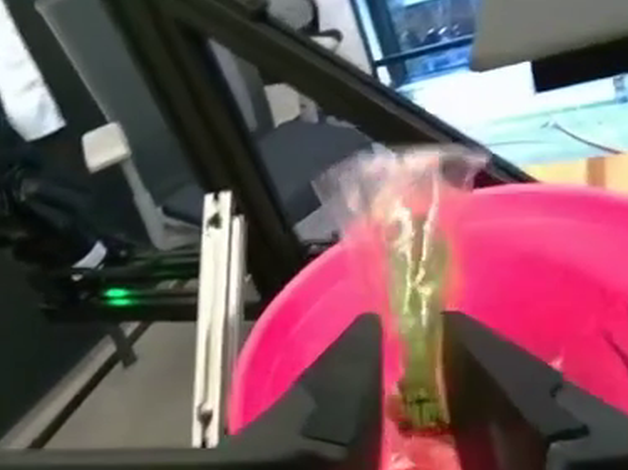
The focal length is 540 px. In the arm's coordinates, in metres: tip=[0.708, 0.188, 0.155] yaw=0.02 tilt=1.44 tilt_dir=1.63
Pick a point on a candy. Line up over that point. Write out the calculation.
Candy: pixel (409, 283)
Going straight down, the gripper lands at: (421, 334)
Gap right in the image ≈ 0.001 m
Gap up in the image ≈ 0.005 m
Image right, in the arm's axes = (cos(yaw), sin(yaw)) = (cos(0.02), sin(0.02)) = (1.000, 0.020)
Image up, in the arm's axes = (-sin(yaw), cos(yaw)) = (-0.020, 1.000)
Move = gap right * image right + gap up * image up = 0.001 * (1.000, 0.020) + 0.005 * (-0.020, 1.000) = (0.001, 0.005) m
New position = tip + move = (0.708, 0.188) + (0.001, 0.005) = (0.709, 0.193) m
Length of the move = sqrt(0.001^2 + 0.005^2) = 0.005 m
Lined up to begin with (within 0.02 m)? 0.005 < 0.02, so yes
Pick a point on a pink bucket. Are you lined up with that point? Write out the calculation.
Pink bucket: pixel (610, 325)
Going straight down, the gripper lands at: (421, 334)
Gap right in the image ≈ 0.058 m
Gap up in the image ≈ 0.074 m
Image right, in the arm's axes = (cos(yaw), sin(yaw)) = (cos(0.02), sin(0.02)) = (1.000, 0.020)
Image up, in the arm's axes = (-sin(yaw), cos(yaw)) = (-0.020, 1.000)
Move = gap right * image right + gap up * image up = 0.058 * (1.000, 0.020) + 0.074 * (-0.020, 1.000) = (0.057, 0.075) m
New position = tip + move = (0.708, 0.188) + (0.057, 0.075) = (0.765, 0.263) m
Length of the move = sqrt(0.057^2 + 0.075^2) = 0.094 m
Lined up (within 0.02 m)? 0.094 >= 0.02, so no
